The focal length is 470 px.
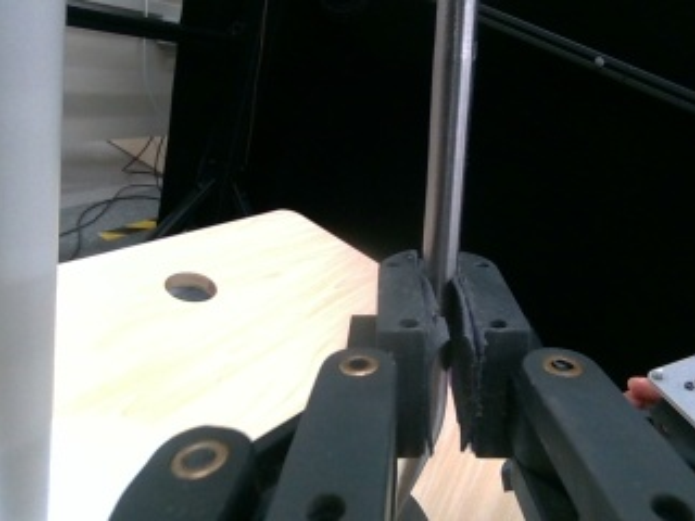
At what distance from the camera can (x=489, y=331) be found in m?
0.077

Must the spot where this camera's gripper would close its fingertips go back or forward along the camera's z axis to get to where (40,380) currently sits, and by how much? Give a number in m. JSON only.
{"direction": "forward", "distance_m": 0.049}

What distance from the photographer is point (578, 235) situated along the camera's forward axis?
1.096 metres

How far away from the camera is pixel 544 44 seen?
3.328ft

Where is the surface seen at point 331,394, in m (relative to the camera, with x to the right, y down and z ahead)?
(-0.002, 0.019, 0.066)

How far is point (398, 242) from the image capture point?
4.577ft

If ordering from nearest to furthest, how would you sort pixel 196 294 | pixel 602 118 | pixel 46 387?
pixel 46 387 → pixel 196 294 → pixel 602 118

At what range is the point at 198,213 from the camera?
5.057ft

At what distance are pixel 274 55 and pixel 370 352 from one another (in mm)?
1463

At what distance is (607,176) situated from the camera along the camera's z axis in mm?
1032

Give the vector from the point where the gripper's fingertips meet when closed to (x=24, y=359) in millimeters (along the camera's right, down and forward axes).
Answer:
(-118, 23, 40)

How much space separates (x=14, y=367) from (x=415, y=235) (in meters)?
1.252

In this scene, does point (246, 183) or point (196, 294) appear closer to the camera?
point (196, 294)

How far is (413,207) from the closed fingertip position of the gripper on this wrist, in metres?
1.251

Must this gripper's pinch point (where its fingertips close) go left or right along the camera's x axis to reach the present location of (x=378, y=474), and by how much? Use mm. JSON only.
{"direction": "left", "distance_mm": 16}

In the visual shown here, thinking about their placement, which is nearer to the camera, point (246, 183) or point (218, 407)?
point (218, 407)

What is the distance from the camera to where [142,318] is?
434mm

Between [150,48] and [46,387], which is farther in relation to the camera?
[150,48]

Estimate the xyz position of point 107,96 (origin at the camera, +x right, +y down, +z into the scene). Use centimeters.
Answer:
(-75.6, -52.1, 156.1)

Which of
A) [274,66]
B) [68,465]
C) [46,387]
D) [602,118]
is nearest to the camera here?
[46,387]

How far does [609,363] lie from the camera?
1130 millimetres

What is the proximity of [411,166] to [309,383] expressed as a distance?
0.981 meters

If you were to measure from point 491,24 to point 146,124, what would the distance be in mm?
1244

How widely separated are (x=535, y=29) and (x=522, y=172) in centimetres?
32.3

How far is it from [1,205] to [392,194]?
4.163 feet

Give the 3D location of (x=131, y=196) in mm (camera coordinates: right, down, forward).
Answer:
(-815, -244, 1866)

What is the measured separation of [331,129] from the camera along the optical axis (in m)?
1.411
